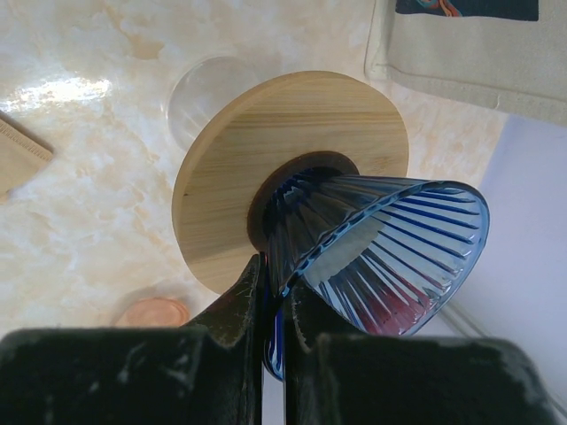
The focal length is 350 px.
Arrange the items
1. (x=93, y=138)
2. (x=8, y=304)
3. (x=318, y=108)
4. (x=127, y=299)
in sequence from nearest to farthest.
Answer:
(x=318, y=108) < (x=93, y=138) < (x=8, y=304) < (x=127, y=299)

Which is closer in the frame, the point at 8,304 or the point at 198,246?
the point at 198,246

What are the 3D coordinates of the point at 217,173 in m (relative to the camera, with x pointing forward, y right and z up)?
(0.131, -0.025, 0.016)

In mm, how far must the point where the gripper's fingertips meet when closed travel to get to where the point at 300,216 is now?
33

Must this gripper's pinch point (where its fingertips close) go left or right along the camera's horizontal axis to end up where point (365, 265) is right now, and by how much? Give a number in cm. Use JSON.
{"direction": "right", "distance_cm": 4.5}

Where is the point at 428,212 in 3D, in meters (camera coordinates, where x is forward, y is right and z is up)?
(0.152, 0.064, 0.001)

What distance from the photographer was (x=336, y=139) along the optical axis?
0.481 feet

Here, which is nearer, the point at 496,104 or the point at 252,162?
the point at 252,162

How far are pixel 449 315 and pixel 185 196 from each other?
633 mm

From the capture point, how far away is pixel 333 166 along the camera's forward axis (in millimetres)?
154

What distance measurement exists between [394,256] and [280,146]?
7.9 centimetres

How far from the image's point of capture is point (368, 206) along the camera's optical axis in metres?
0.103

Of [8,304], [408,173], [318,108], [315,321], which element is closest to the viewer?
[315,321]

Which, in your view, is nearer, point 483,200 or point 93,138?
point 483,200

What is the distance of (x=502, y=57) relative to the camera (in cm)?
19.2

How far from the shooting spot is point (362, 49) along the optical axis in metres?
0.294

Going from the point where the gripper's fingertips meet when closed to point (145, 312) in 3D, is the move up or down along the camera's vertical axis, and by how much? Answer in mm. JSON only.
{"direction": "down", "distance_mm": 74}

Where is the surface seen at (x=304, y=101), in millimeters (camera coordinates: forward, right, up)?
(130, 8, 43)

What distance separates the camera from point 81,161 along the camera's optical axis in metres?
0.244

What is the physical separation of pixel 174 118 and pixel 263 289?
0.191 m

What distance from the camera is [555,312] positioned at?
46.3cm

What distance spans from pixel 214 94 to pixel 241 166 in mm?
149

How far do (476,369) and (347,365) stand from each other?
0.47 inches

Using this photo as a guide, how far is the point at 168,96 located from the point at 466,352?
0.254 metres

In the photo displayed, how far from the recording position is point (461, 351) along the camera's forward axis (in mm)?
33

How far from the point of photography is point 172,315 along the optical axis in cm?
34.4

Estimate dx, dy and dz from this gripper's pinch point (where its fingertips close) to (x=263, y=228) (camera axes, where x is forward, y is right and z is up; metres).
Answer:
(0.008, -0.005, 0.014)
